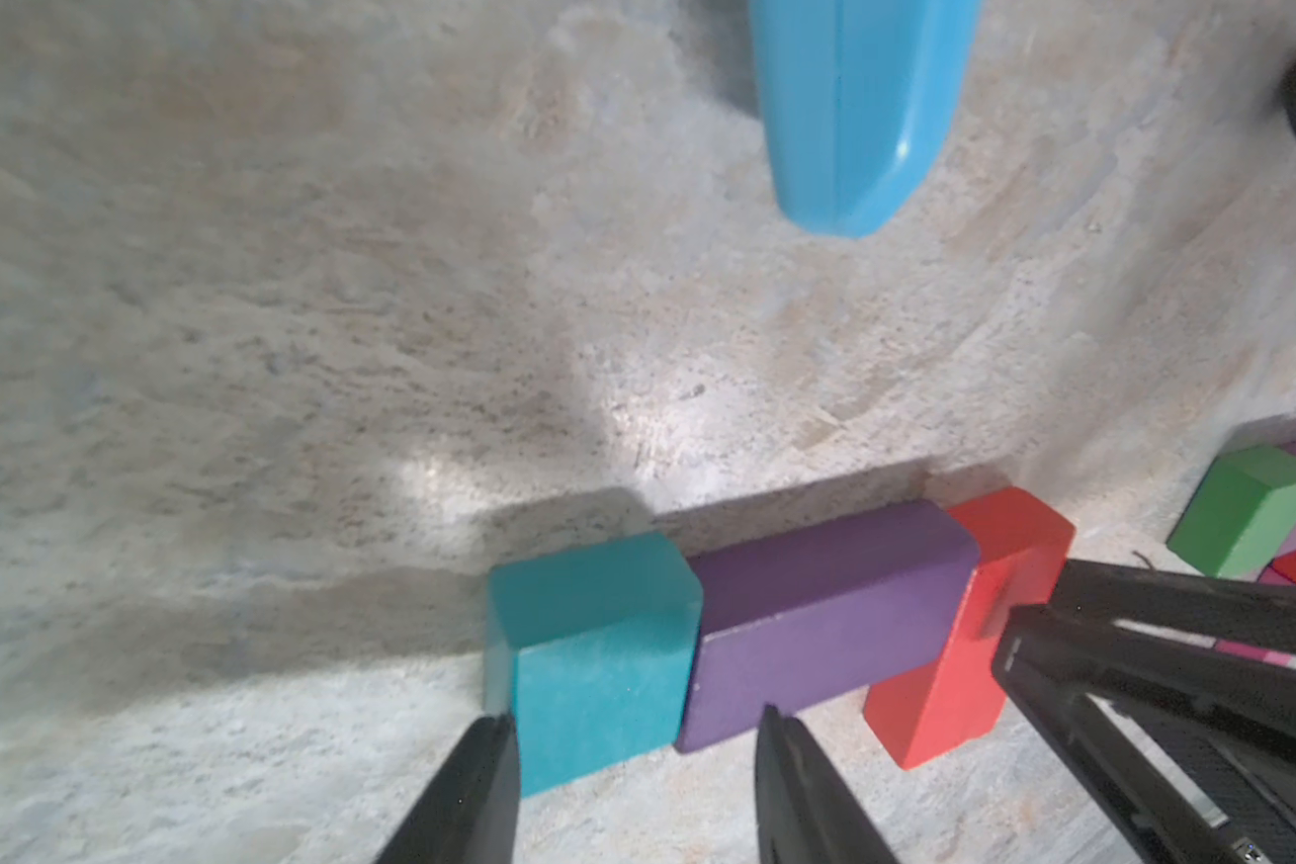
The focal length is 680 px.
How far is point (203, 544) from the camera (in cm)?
7.8
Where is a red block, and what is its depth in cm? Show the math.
Pixel: (934, 708)
Edges: (905, 769), (1027, 492)
Size in the image = √((1027 - 905)² + (769 - 492)²) = 303 px
Real size ≈ 6.5 cm
Depth = focal length × real size / size in the image = 680 × 6.5 / 303 = 14.6 cm
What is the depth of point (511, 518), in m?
0.10
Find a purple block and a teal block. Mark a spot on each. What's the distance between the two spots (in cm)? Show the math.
Purple block: at (826, 602), depth ≈ 11.0 cm
Teal block: at (597, 611), depth ≈ 9.3 cm
Gap in the image plane ≈ 3.6 cm
Depth gap = 11.0 - 9.3 = 1.7 cm
Distance = √(gap in the image plane² + depth gap²) = √(3.6² + 1.7²) = 4.0 cm
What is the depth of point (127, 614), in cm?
7.8
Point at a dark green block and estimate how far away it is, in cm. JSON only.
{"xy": [1258, 489], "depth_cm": 17.8}
